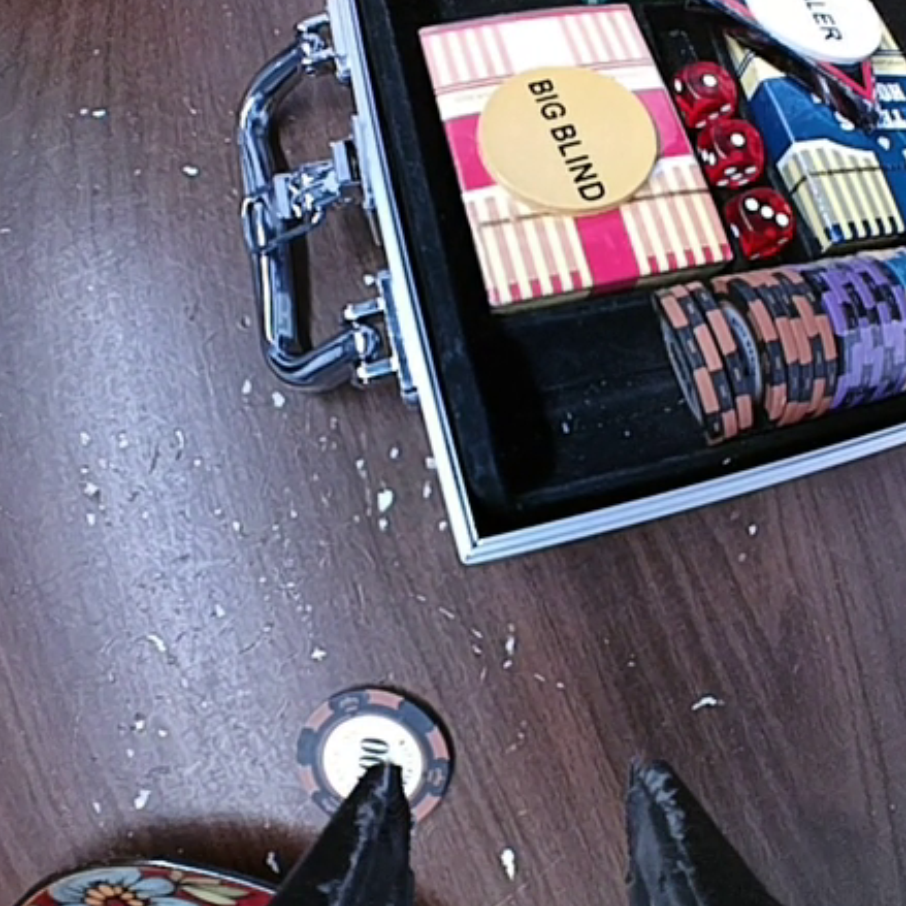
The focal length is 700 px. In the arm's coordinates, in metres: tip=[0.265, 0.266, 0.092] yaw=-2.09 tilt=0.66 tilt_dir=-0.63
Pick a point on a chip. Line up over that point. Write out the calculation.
Chip: at (364, 729)
Spot straight below the gripper: (495, 706)
Gap right in the image ≈ -0.035 m
Gap up in the image ≈ -0.006 m
Image right, in the arm's axes = (cos(yaw), sin(yaw)) = (cos(-2.09), sin(-2.09)) = (-0.496, -0.868)
Image up, in the arm's axes = (-sin(yaw), cos(yaw)) = (0.868, -0.496)
Move = gap right × image right + gap up × image up = -0.035 × (-0.496, -0.868) + (-0.006) × (0.868, -0.496) = (0.012, 0.033) m
Target = tip + move = (0.265, 0.266) + (0.012, 0.033) = (0.277, 0.299) m
Distance to move = √(0.012² + 0.033²) = 0.035 m
Already lined up (within 0.02 m)? 0.035 ≥ 0.02, so no
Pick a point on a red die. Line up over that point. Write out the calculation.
Red die: at (702, 85)
Spot straight below the gripper: (495, 706)
Gap right in the image ≈ 0.063 m
Gap up in the image ≈ 0.172 m
Image right, in the arm's axes = (cos(yaw), sin(yaw)) = (cos(-2.09), sin(-2.09)) = (-0.496, -0.868)
Image up, in the arm's axes = (-sin(yaw), cos(yaw)) = (0.868, -0.496)
Move = gap right × image right + gap up × image up = 0.063 × (-0.496, -0.868) + 0.172 × (0.868, -0.496) = (0.118, -0.140) m
Target = tip + move = (0.265, 0.266) + (0.118, -0.140) = (0.383, 0.126) m
Distance to move = √(0.118² + (-0.140)²) = 0.183 m
Already lined up (within 0.02 m)? 0.183 ≥ 0.02, so no
